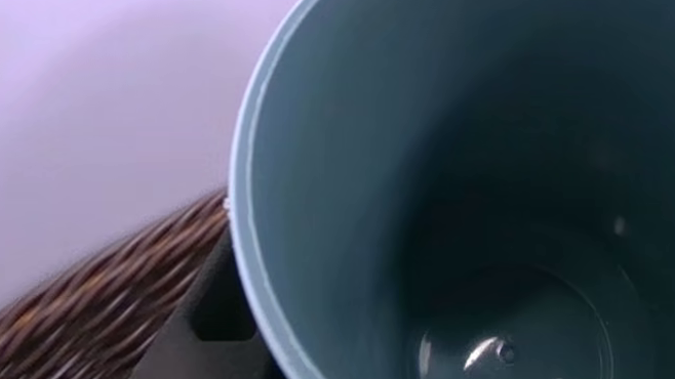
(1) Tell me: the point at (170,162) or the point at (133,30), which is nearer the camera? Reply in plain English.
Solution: The nearer one is the point at (133,30).
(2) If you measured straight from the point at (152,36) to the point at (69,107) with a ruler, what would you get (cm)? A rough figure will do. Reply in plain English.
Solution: About 3 cm.
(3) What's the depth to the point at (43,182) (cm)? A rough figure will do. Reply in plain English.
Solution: Approximately 20 cm.
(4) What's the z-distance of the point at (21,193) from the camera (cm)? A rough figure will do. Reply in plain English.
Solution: Its depth is about 20 cm.
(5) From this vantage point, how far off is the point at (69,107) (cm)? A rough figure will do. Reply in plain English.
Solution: I'd say 19 cm.
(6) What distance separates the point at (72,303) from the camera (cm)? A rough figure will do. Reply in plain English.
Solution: Close to 21 cm.
